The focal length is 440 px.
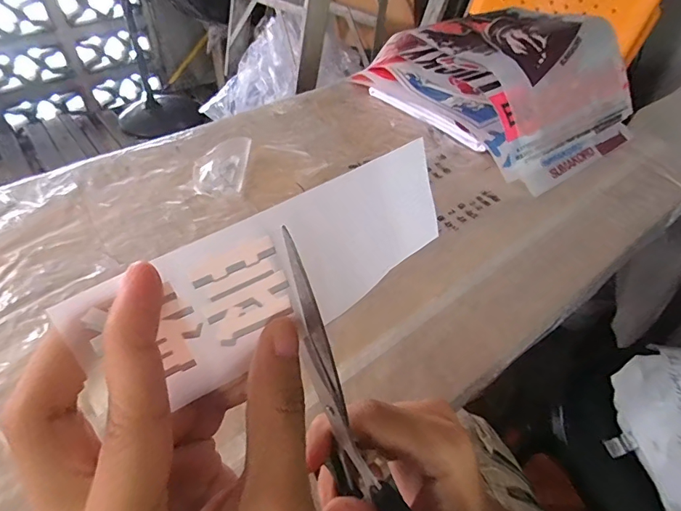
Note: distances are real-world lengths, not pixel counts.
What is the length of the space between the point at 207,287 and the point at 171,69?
8.552 ft

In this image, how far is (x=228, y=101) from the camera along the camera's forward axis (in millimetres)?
1425

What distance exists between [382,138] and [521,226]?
251 millimetres

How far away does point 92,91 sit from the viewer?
2.286 meters

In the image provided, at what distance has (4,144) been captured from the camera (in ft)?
6.717

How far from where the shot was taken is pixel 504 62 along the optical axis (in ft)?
1.921

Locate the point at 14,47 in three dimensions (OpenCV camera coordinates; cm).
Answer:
(-149.5, -95.3, 200.3)

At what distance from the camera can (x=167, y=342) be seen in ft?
0.469

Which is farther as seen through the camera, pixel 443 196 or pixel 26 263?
pixel 443 196

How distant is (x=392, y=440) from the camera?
0.201 meters

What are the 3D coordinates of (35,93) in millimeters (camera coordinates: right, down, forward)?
(-1491, -791, 2140)

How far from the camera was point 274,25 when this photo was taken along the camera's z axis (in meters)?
1.388

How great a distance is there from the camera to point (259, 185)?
0.582 meters

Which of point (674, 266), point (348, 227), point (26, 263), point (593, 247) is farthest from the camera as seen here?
point (674, 266)

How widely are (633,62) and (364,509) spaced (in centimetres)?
135.8

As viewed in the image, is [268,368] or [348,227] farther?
[348,227]

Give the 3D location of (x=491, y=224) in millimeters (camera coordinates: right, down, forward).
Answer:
(189, -38, 545)

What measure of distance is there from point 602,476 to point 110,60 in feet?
8.637

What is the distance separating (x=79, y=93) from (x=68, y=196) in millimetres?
2105

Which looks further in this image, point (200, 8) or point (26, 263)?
point (200, 8)

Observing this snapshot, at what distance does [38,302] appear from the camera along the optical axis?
0.436 metres

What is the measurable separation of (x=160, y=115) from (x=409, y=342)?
7.253ft

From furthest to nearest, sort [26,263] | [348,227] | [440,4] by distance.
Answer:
[440,4], [26,263], [348,227]
